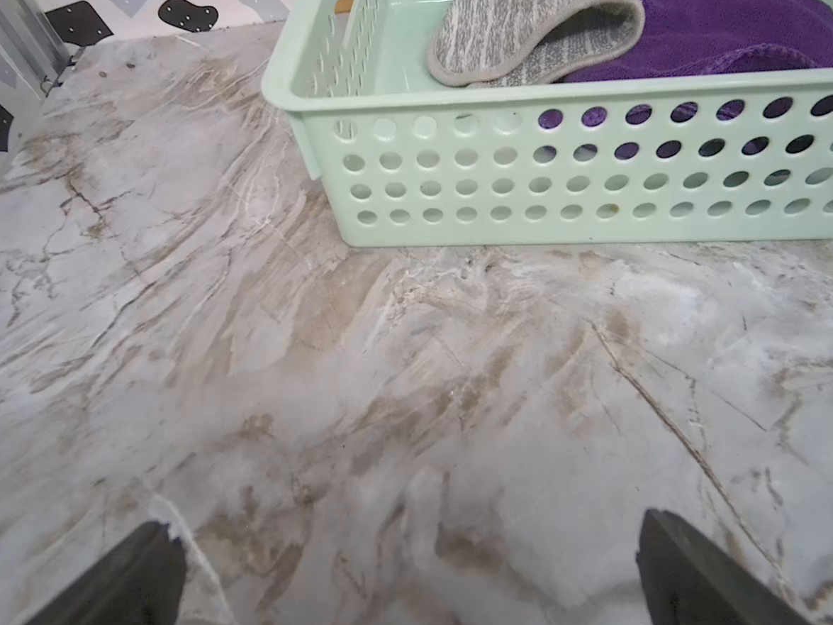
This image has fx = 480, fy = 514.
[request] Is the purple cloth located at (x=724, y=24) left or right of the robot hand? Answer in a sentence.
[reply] Measured against the claw, the purple cloth located at (x=724, y=24) lies right.
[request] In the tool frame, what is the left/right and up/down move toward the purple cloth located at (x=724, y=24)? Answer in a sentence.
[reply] The sideways and vertical offset from the gripper's axis to the purple cloth located at (x=724, y=24) is 0.172 m to the right and 0.080 m up.
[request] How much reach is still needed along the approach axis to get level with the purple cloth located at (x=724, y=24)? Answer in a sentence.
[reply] The forward distance from the fingertips along the gripper's pointing direction to the purple cloth located at (x=724, y=24) is 0.227 m.
